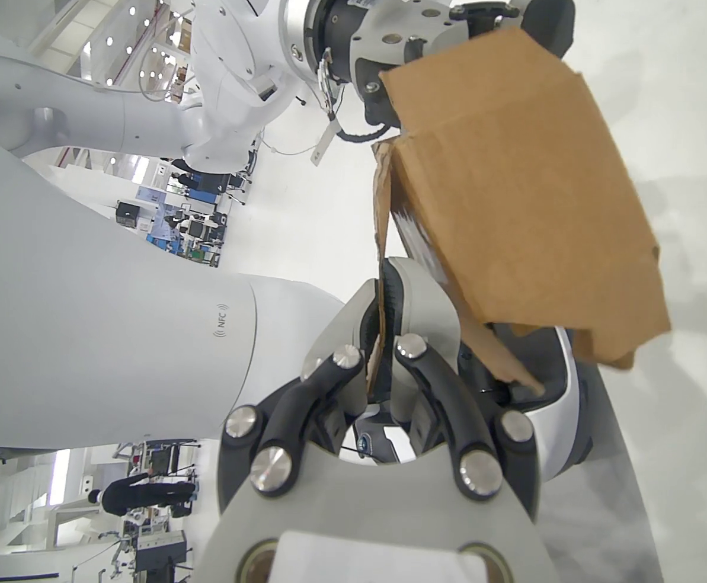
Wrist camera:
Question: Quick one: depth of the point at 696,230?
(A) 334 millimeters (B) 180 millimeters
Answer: (B)

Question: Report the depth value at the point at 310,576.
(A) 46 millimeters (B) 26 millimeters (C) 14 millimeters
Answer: (A)

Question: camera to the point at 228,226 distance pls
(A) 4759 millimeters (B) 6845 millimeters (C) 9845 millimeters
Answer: (A)

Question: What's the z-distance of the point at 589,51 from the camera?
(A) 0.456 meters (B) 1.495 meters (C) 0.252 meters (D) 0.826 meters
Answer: (C)

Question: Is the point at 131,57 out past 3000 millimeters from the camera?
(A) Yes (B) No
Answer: (A)

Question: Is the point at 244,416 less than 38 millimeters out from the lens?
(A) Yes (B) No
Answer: (B)

